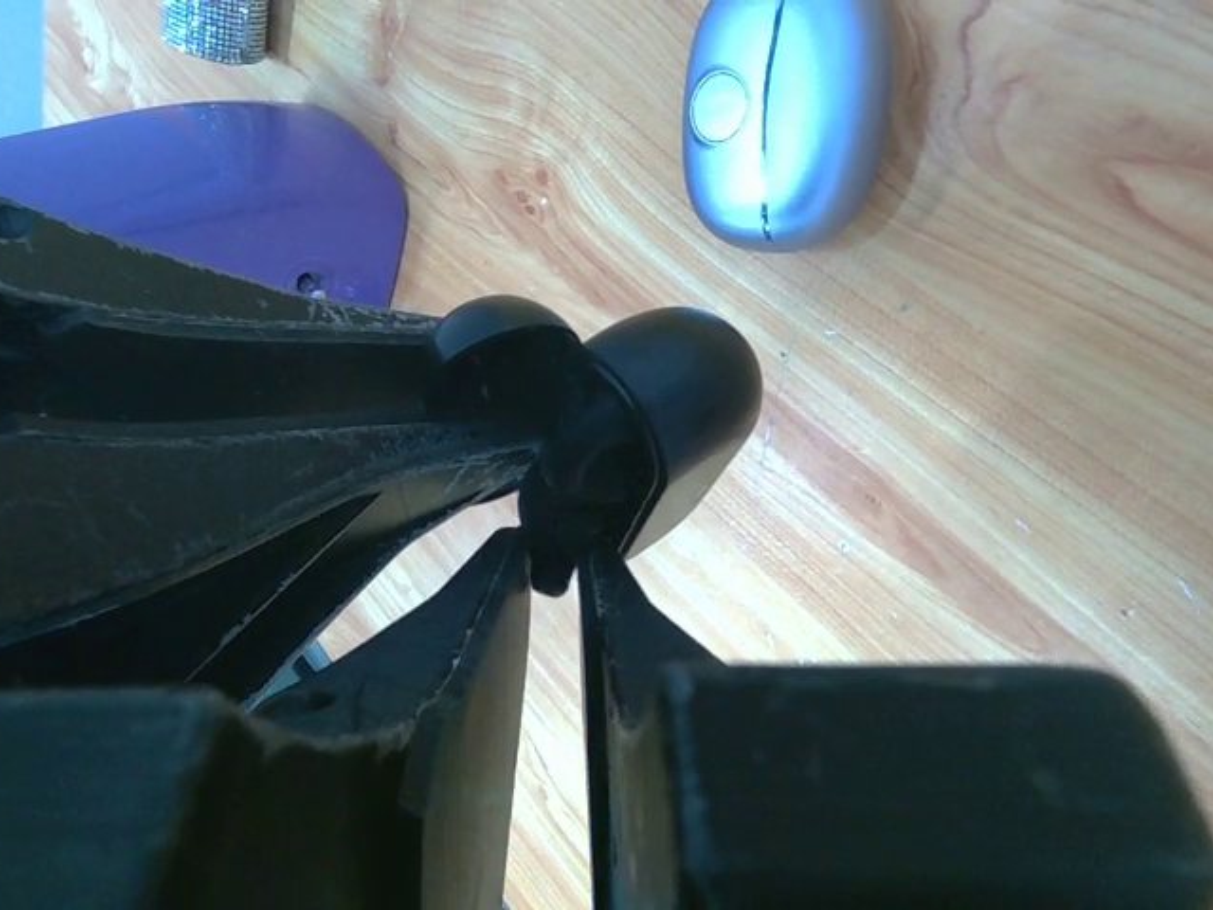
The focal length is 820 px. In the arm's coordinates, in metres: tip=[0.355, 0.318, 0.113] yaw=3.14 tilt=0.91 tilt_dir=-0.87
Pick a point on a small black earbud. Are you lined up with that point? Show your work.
Small black earbud: at (554, 554)
Going straight down, the gripper lands at: (794, 452)
Offset right in the picture: about 0.010 m (measured in the arm's xy plane; from this camera angle, the point appears left of the landing spot)
Offset up in the picture: about 0.004 m
Picture right, in the arm's axes = (cos(yaw), sin(yaw)) = (cos(3.14), sin(3.14)) = (-1.000, 0.002)
Picture up, in the arm's axes = (-sin(yaw), cos(yaw)) = (-0.002, -1.000)
Move = offset right * picture right + offset up * picture up = 0.010 * (-1.000, 0.002) + 0.004 * (-0.002, -1.000) = (-0.010, -0.004) m
Target = tip + move = (0.355, 0.318) + (-0.010, -0.004) = (0.345, 0.314) m
Length of the move = sqrt((-0.010)^2 + (-0.004)^2) = 0.011 m
Lined up (within 0.02 m)? 0.011 < 0.02, so yes
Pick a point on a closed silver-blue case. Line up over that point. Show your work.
Closed silver-blue case: at (785, 116)
Going straight down, the gripper lands at: (794, 452)
Offset right in the picture: about 0.009 m
Offset up in the picture: about 0.081 m
Picture right, in the arm's axes = (cos(yaw), sin(yaw)) = (cos(3.14), sin(3.14)) = (-1.000, 0.002)
Picture up, in the arm's axes = (-sin(yaw), cos(yaw)) = (-0.002, -1.000)
Move = offset right * picture right + offset up * picture up = 0.009 * (-1.000, 0.002) + 0.081 * (-0.002, -1.000) = (-0.009, -0.081) m
Target = tip + move = (0.355, 0.318) + (-0.009, -0.081) = (0.346, 0.237) m
Length of the move = sqrt((-0.009)^2 + (-0.081)^2) = 0.081 m
Lined up before moving (within 0.02 m)? 0.081 >= 0.02, so no
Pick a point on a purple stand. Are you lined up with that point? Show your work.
Purple stand: at (207, 181)
Going straight down, the gripper lands at: (794, 452)
Offset right in the picture: about -0.179 m
Offset up in the picture: about 0.079 m
Picture right, in the arm's axes = (cos(yaw), sin(yaw)) = (cos(3.14), sin(3.14)) = (-1.000, 0.002)
Picture up, in the arm's axes = (-sin(yaw), cos(yaw)) = (-0.002, -1.000)
Move = offset right * picture right + offset up * picture up = -0.179 * (-1.000, 0.002) + 0.079 * (-0.002, -1.000) = (0.179, -0.079) m
Target = tip + move = (0.355, 0.318) + (0.179, -0.079) = (0.534, 0.239) m
Length of the move = sqrt(0.179^2 + (-0.079)^2) = 0.196 m
Lined up (within 0.02 m)? 0.196 >= 0.02, so no
